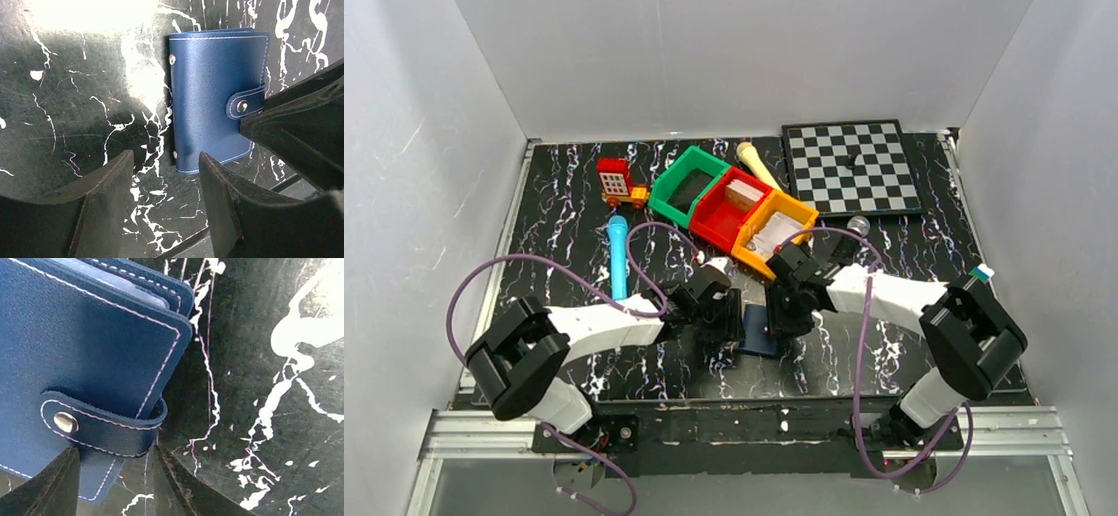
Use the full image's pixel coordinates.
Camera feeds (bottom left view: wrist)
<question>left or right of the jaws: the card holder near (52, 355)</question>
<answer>Left.</answer>
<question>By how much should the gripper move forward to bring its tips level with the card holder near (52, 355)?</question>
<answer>About 8 millimetres.</answer>
